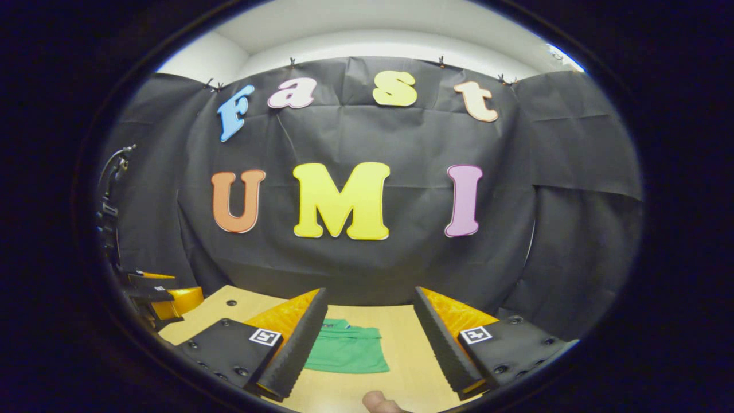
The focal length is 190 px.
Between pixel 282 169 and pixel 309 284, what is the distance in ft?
1.750

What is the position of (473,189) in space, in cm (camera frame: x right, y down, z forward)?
(41.7, -10.0, 63.6)

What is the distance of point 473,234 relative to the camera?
65.0 centimetres

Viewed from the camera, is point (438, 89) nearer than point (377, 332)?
No

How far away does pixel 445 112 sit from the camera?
658mm

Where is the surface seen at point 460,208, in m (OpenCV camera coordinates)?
(0.353, -0.015, 0.639)

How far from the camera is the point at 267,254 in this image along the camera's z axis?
649 millimetres

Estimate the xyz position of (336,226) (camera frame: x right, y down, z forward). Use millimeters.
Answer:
(-112, 59, 656)

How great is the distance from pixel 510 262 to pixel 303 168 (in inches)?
40.21

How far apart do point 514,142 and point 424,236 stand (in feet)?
2.300

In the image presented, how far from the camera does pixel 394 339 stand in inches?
18.83

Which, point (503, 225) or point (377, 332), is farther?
point (503, 225)

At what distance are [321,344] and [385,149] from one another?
81.3 cm

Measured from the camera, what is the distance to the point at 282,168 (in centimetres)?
65.8

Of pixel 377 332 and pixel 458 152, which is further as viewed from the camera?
pixel 458 152

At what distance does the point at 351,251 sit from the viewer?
0.654 meters

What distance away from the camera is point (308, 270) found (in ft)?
2.148

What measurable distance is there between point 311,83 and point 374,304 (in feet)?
3.969

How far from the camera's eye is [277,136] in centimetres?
65.2

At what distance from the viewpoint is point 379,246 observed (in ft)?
2.145

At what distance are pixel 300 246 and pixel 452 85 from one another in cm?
112.3
